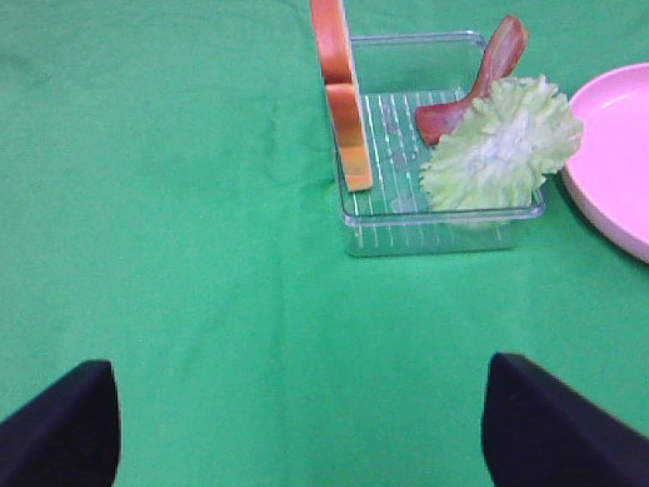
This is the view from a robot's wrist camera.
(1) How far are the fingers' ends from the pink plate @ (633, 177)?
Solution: 17.2in
